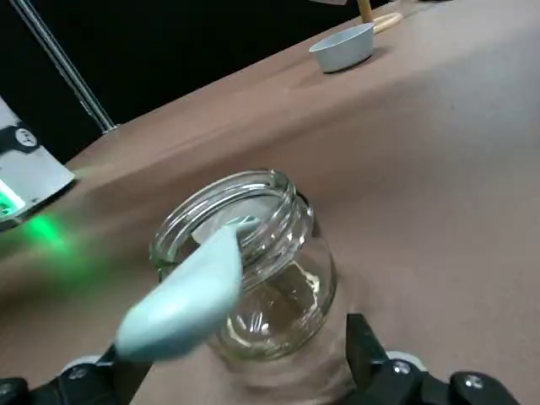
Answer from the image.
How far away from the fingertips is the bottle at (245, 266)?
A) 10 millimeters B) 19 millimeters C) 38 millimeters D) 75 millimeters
C) 38 millimeters

